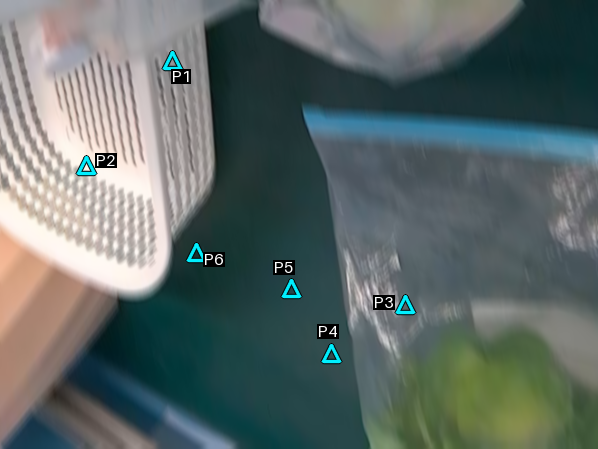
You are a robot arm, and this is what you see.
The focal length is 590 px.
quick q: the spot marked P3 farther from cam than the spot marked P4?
No.
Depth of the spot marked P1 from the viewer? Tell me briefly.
The spot marked P1 sits about 32 centimetres away.
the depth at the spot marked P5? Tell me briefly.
Roughly 44 centimetres from the viewpoint.
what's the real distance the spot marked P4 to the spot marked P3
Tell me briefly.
The distance is about 15 centimetres.
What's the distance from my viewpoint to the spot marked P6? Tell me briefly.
48 centimetres or so.
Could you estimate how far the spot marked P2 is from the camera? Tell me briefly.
Around 49 centimetres.
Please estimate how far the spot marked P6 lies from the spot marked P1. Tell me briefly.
Roughly 19 centimetres.
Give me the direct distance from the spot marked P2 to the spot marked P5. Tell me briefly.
They're about 20 centimetres apart.
